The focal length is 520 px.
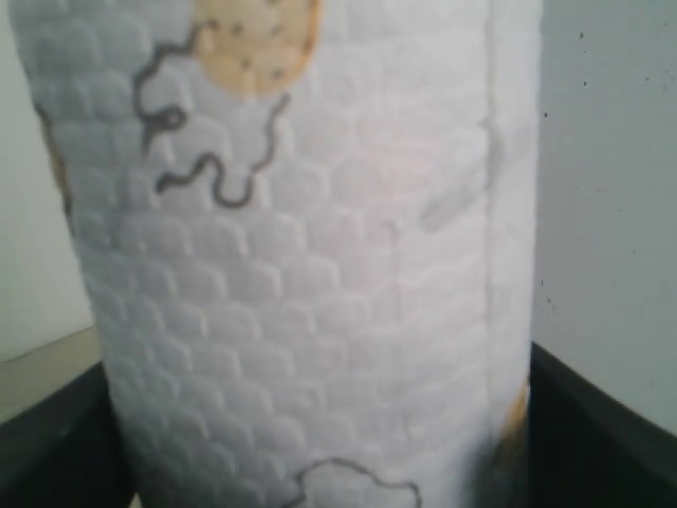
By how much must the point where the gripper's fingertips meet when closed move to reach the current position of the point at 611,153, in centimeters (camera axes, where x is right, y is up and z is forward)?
(17.1, 7.9, 20.6)

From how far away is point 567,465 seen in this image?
79mm

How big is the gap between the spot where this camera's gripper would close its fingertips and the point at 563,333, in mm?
304

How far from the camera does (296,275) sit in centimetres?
6.1

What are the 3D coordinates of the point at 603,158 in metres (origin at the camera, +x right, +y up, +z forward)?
(0.167, 0.045, 0.329)

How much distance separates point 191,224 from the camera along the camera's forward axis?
6.0 centimetres

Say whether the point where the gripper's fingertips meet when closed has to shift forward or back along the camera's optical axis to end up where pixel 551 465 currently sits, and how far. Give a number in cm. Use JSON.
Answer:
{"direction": "back", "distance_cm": 3.7}

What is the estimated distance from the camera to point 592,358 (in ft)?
1.197

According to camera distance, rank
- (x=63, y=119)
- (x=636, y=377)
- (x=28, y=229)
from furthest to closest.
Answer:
(x=28, y=229), (x=636, y=377), (x=63, y=119)

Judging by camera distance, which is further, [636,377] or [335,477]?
[636,377]

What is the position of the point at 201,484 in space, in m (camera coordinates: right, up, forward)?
(-0.016, -0.030, 0.063)

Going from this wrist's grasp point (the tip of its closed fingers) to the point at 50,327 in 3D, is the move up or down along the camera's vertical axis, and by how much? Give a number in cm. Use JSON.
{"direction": "down", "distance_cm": 11.2}

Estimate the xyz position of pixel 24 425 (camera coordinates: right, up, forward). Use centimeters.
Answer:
(-4.1, -2.6, 6.9)

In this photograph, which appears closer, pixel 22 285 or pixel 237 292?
pixel 237 292

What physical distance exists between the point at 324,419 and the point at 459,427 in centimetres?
2.0

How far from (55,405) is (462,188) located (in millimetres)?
64

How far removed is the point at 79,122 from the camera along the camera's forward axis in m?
0.060

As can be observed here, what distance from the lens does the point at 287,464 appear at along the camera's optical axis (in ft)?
0.224

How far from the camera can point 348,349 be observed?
0.064 metres

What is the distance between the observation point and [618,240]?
1.102ft

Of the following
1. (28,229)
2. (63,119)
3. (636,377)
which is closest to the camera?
(63,119)

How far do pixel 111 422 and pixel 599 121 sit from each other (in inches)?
12.98

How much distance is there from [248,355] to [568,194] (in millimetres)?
331

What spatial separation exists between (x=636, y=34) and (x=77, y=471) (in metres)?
0.345

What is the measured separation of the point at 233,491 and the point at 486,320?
3.8 cm

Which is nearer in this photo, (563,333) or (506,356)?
(506,356)

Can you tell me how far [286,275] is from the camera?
6.1 cm
